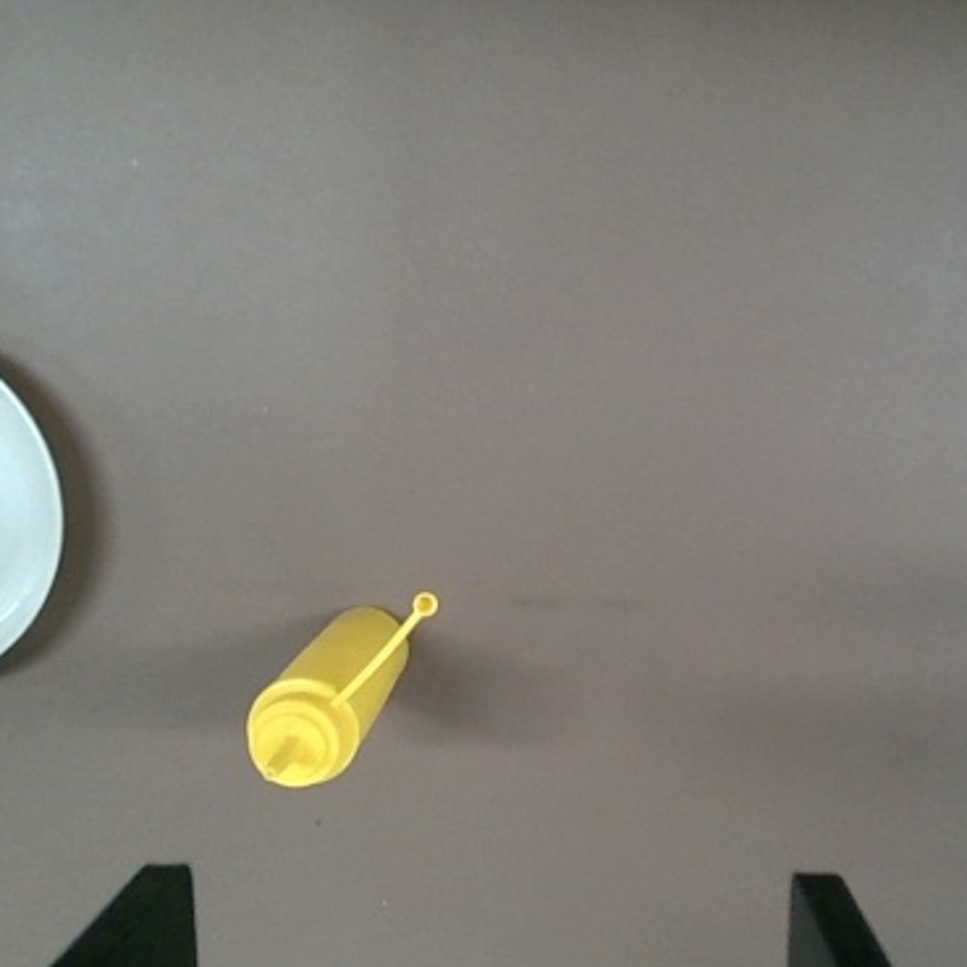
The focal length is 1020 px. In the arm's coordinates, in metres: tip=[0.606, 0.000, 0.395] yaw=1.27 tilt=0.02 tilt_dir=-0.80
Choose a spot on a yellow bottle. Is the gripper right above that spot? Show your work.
Yellow bottle: pixel (313, 716)
Going straight down, the gripper lands at: (547, 539)
Gap right in the picture: about -0.096 m
Gap up in the picture: about -0.053 m
Picture right, in the arm's axes = (cos(yaw), sin(yaw)) = (cos(1.27), sin(1.27)) = (0.296, 0.955)
Picture up, in the arm's axes = (-sin(yaw), cos(yaw)) = (-0.955, 0.296)
Move = gap right * picture right + gap up * picture up = -0.096 * (0.296, 0.955) + (-0.053) * (-0.955, 0.296) = (0.022, -0.107) m
Goal = tip + move = (0.606, 0.000) + (0.022, -0.107) = (0.628, -0.107) m
Distance to move = sqrt(0.022^2 + (-0.107)^2) = 0.109 m
Lined up (within 0.02 m)? 0.109 >= 0.02, so no
